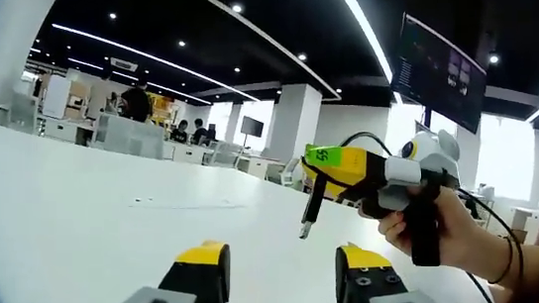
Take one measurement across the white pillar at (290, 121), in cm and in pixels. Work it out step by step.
True size: about 94.8 cm
Endpoints: (275, 119), (316, 126)
Size in pixels = sqrt((316 - 275)^2 + (126 - 119)^2) = 42 px
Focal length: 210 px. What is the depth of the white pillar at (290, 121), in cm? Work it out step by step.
Depth = focal length * true size / size in pixels = 210 * 94.8 / 42 = 474.0 cm
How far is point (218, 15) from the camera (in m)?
2.826
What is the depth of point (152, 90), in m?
5.565
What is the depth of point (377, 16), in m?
2.127
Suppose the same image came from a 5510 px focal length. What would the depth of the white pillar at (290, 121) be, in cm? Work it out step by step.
Depth = focal length * true size / size in pixels = 5510 * 94.8 / 42 = 12436.9 cm
